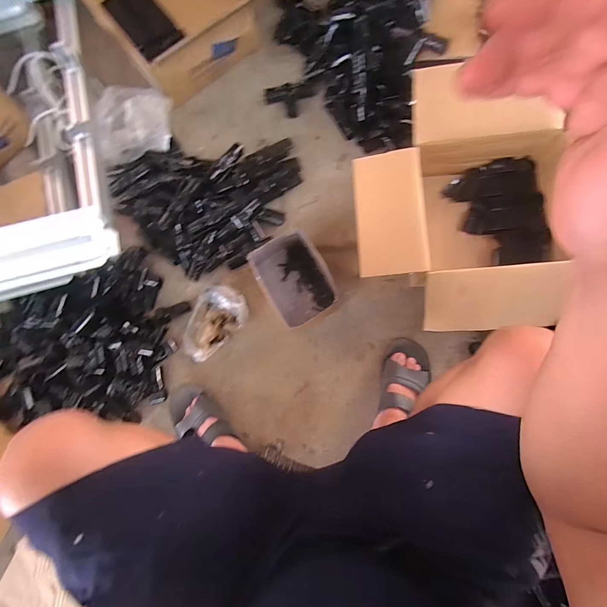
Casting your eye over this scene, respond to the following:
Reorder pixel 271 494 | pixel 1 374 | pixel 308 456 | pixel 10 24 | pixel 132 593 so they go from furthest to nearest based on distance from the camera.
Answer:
pixel 10 24, pixel 1 374, pixel 308 456, pixel 271 494, pixel 132 593

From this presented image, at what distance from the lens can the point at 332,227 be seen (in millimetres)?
830

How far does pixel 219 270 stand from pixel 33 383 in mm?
483

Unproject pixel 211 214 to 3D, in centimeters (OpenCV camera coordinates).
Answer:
(-21.7, -21.1, 78.4)

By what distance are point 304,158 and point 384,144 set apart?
0.680 feet

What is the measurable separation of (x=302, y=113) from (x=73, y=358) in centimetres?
83.2

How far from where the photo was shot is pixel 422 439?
41.2 centimetres

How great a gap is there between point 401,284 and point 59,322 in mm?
800

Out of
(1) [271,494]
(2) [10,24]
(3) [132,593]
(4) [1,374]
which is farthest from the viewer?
(2) [10,24]

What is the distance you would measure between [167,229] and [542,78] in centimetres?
74.7

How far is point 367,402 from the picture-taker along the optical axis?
2.443 feet

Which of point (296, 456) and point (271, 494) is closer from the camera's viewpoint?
point (271, 494)

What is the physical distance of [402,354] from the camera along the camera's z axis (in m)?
0.732

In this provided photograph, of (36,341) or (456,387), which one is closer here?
(456,387)

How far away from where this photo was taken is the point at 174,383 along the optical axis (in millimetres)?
773

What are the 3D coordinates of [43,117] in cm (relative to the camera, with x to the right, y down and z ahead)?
(-70.6, -50.5, 89.7)

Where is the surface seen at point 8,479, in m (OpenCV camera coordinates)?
(-0.291, 0.174, 0.326)

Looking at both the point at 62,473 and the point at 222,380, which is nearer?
the point at 62,473

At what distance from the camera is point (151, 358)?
771 mm

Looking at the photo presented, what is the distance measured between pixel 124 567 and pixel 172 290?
597 millimetres

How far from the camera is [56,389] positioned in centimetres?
74.7

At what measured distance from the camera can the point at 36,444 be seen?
340 millimetres

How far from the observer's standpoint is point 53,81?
0.930m
